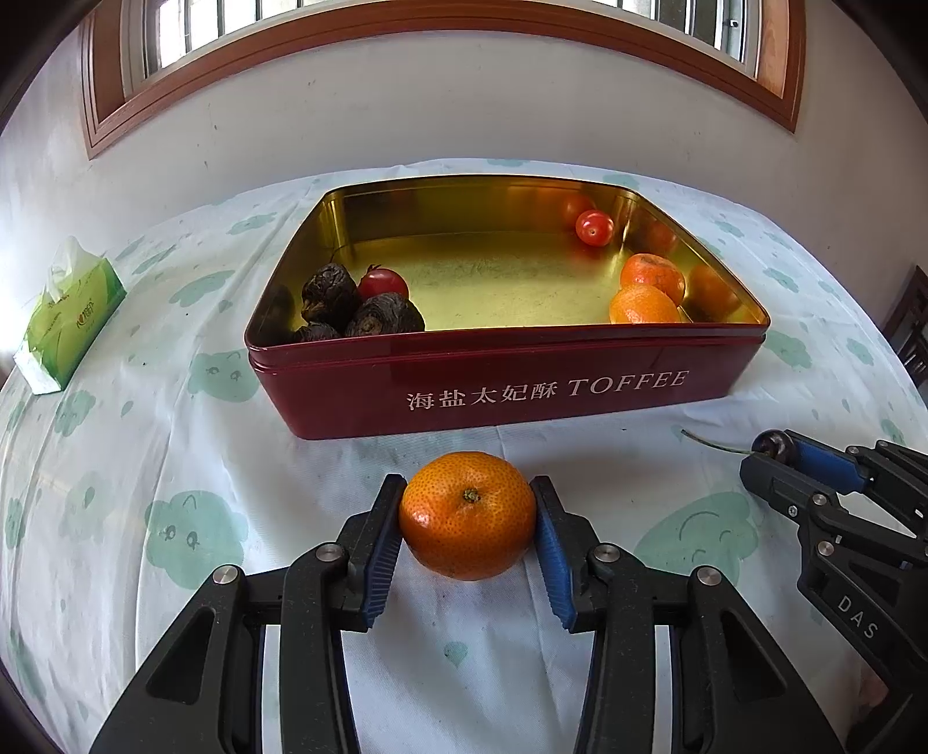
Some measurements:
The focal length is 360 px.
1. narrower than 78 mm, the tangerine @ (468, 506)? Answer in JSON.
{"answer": true}
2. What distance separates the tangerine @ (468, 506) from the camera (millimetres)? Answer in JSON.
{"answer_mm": 94}
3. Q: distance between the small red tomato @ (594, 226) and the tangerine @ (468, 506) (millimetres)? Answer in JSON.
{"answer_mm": 235}
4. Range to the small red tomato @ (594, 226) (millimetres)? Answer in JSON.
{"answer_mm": 239}
